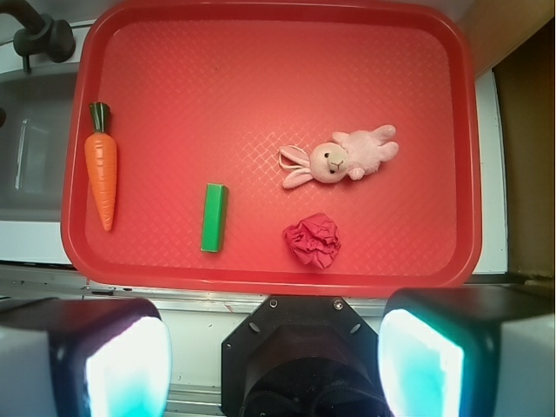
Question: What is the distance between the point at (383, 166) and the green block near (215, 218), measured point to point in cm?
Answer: 17.8 centimetres

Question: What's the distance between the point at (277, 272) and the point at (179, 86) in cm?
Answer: 22.2 centimetres

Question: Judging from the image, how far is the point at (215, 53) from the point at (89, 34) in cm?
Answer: 14.6 centimetres

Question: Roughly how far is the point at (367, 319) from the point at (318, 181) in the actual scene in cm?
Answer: 14.7 centimetres

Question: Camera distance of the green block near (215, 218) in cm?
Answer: 26.7 centimetres

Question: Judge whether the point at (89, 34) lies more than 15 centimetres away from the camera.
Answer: yes

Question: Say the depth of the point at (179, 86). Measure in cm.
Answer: 30.3 centimetres

